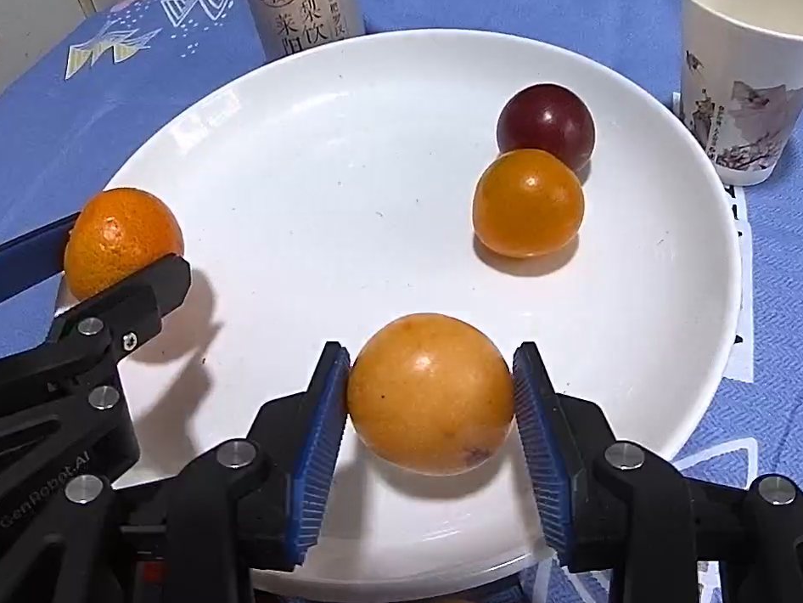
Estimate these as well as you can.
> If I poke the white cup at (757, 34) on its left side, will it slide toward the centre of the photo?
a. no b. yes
a.
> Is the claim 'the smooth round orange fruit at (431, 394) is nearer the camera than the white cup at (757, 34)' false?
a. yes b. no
b.
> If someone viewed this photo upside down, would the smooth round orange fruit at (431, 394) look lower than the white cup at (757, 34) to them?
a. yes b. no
b.
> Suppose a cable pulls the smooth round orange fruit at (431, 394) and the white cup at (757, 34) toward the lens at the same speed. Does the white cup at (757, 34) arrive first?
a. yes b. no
b.
